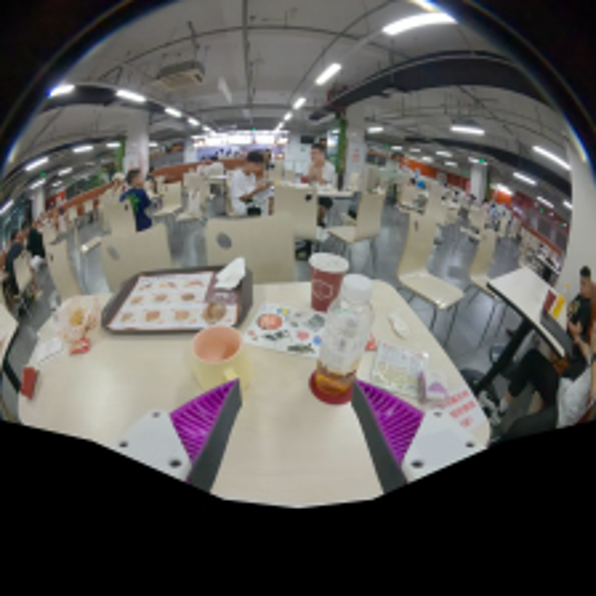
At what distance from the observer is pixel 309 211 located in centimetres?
174.8

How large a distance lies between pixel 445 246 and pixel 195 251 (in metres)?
4.233

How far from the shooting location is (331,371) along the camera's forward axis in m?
0.333

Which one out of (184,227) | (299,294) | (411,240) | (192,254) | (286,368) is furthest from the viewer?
(184,227)

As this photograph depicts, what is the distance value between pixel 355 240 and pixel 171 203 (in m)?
2.883

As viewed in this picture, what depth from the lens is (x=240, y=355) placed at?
33.5cm

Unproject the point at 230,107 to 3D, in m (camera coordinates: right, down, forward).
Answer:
(-2.202, -6.112, 5.313)

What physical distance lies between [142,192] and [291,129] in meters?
6.690

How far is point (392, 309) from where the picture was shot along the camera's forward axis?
590mm

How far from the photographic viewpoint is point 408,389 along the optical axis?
0.376 m

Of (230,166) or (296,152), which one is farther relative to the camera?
(296,152)

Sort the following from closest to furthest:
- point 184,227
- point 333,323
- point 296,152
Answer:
point 333,323 < point 184,227 < point 296,152

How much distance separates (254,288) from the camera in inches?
25.08

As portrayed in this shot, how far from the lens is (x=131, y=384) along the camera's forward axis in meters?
0.337

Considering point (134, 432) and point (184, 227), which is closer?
point (134, 432)

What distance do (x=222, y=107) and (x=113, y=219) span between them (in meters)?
6.293

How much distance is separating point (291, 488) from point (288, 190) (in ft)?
6.032

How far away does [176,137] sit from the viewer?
5.444 m

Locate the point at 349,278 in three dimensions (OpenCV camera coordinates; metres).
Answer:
(0.064, -0.024, 0.286)

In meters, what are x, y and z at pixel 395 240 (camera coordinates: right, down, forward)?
(1.639, -0.957, 3.631)

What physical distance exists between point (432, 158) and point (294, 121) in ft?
16.582

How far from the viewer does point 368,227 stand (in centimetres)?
196.6

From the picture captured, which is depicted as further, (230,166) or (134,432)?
(230,166)
